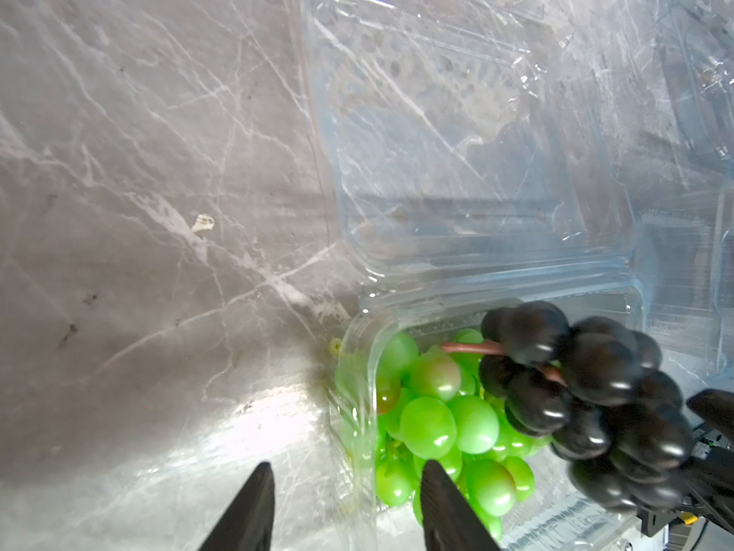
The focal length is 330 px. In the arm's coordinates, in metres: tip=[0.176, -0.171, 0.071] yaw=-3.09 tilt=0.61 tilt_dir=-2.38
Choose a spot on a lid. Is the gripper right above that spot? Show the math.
Lid: pixel (444, 87)
Spot straight below the gripper: (289, 404)
Offset right in the image ≈ 0.083 m
Offset up in the image ≈ 0.141 m
Image right, in the arm's axes = (cos(yaw), sin(yaw)) = (cos(-3.09), sin(-3.09)) = (-0.999, -0.052)
Image up, in the arm's axes = (-sin(yaw), cos(yaw)) = (0.052, -0.999)
Move = offset right × image right + offset up × image up = 0.083 × (-0.999, -0.052) + 0.141 × (0.052, -0.999) = (-0.076, -0.145) m
Target = tip + move = (0.176, -0.171) + (-0.076, -0.145) = (0.100, -0.316) m
Distance to move = √((-0.076)² + (-0.145)²) = 0.164 m
Lined up (within 0.02 m)? 0.164 ≥ 0.02, so no
